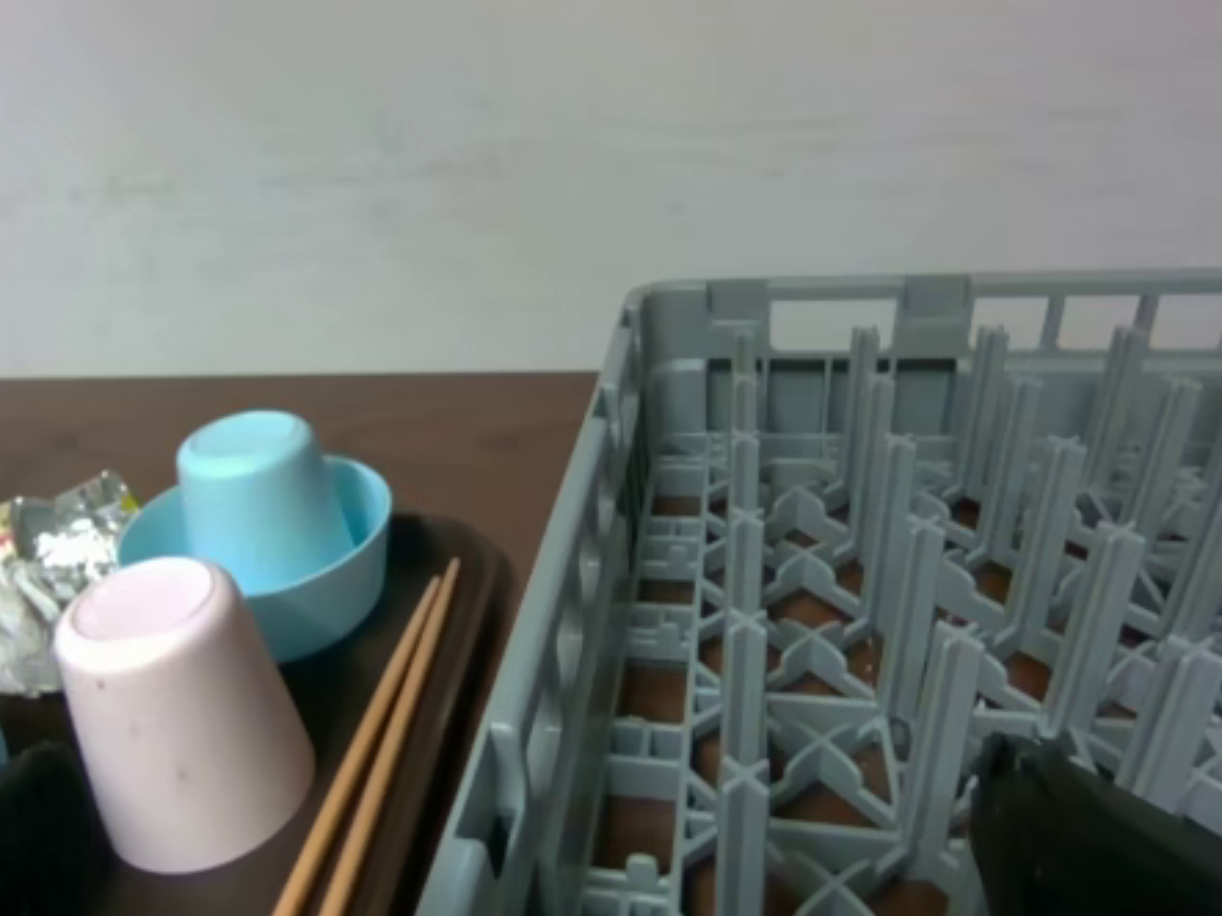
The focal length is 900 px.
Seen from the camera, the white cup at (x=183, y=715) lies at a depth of 0.26 meters.
